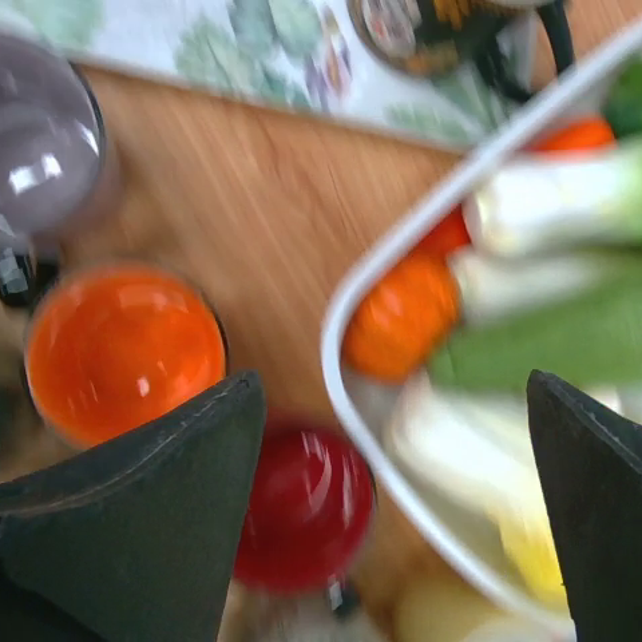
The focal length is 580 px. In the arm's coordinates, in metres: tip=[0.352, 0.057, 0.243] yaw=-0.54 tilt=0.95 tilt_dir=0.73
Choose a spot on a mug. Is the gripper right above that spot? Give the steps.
Mug: at (425, 34)
Going straight down, the gripper lands at: (261, 353)
Gap right in the image ≈ 0.084 m
Gap up in the image ≈ 0.184 m
Image right, in the arm's axes = (cos(yaw), sin(yaw)) = (cos(-0.54), sin(-0.54)) = (0.858, -0.514)
Image up, in the arm's axes = (-sin(yaw), cos(yaw)) = (0.514, 0.858)
Move = gap right × image right + gap up × image up = 0.084 × (0.858, -0.514) + 0.184 × (0.514, 0.858) = (0.167, 0.115) m
New position = tip + move = (0.352, 0.057) + (0.167, 0.115) = (0.519, 0.172) m
Length of the move = √(0.167² + 0.115²) = 0.203 m
Lined up (within 0.02 m)? 0.203 ≥ 0.02, so no
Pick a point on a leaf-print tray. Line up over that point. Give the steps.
Leaf-print tray: at (268, 52)
Going straight down, the gripper lands at: (261, 353)
Gap right in the image ≈ 0.003 m
Gap up in the image ≈ 0.187 m
Image right, in the arm's axes = (cos(yaw), sin(yaw)) = (cos(-0.54), sin(-0.54)) = (0.858, -0.514)
Image up, in the arm's axes = (-sin(yaw), cos(yaw)) = (0.514, 0.858)
Move = gap right × image right + gap up × image up = 0.003 × (0.858, -0.514) + 0.187 × (0.514, 0.858) = (0.099, 0.159) m
New position = tip + move = (0.352, 0.057) + (0.099, 0.159) = (0.451, 0.216) m
Length of the move = √(0.099² + 0.159²) = 0.187 m
Lined up before the move (within 0.02 m)? 0.187 ≥ 0.02, so no
